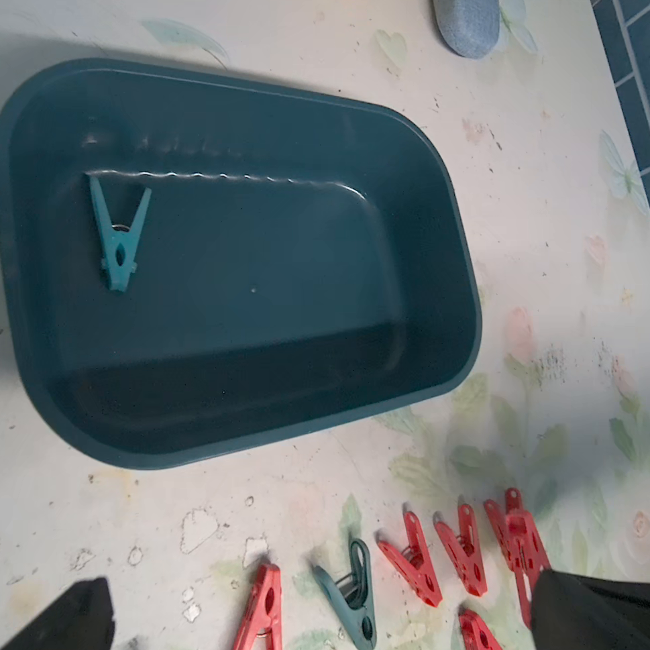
Question: Across and up/down, how far is the light-blue clothespin at pixel (117,237) from where the TCP is pointing? Answer in a sentence.
Answer: Go 10.6 centimeters to the left and 1.9 centimeters up.

Question: Left/right offset of the red clothespin at pixel (261,622) with respect to the end effector? Reply in plain English.
Answer: For the red clothespin at pixel (261,622): 3.2 centimeters to the left.

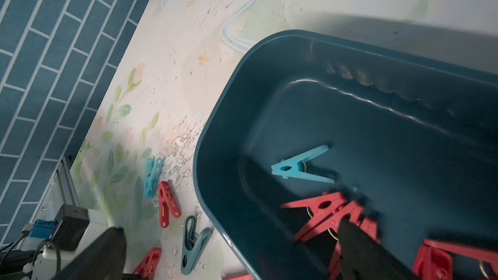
Question: Across and up/down, how far is the red A-shaped plastic clothespin at pixel (146,267) from where the TCP is pointing? Answer in a sentence.
Answer: Go 10.4 centimeters to the left and 21.7 centimeters down.

